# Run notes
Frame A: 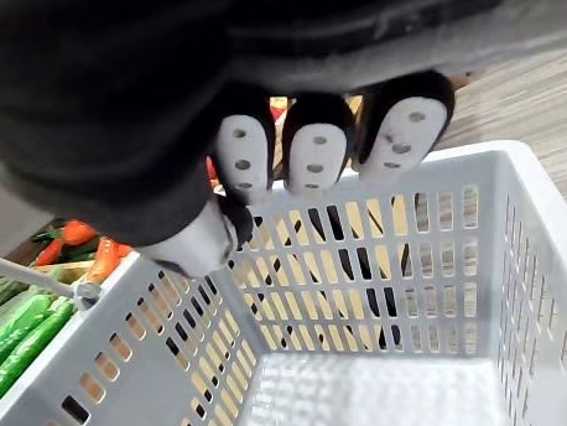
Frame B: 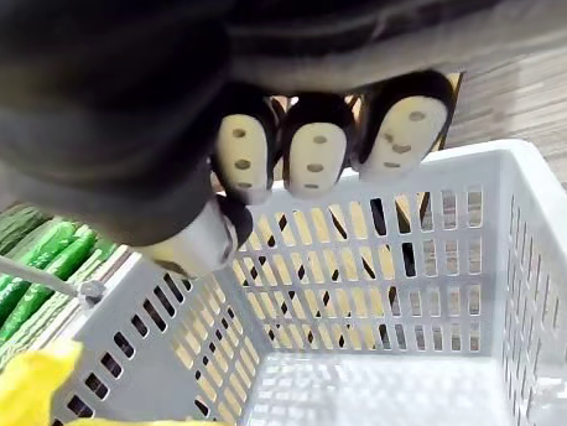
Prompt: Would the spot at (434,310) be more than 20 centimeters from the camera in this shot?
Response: Yes

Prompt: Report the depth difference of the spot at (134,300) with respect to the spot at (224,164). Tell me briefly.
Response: by 16.2 centimeters

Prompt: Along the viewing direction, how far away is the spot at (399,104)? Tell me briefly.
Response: The depth is 7.8 centimeters.

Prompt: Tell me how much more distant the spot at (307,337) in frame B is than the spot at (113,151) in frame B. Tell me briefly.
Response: Something like 31.3 centimeters.

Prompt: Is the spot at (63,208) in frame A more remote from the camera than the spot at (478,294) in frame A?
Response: No

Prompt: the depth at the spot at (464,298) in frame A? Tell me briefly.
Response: It's roughly 29.7 centimeters from the lens.

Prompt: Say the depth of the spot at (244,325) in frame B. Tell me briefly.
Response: Roughly 36.5 centimeters from the viewpoint.

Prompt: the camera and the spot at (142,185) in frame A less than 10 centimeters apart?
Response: Yes

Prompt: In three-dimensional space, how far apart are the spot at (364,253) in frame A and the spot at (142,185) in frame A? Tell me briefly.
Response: They're about 28.1 centimeters apart.

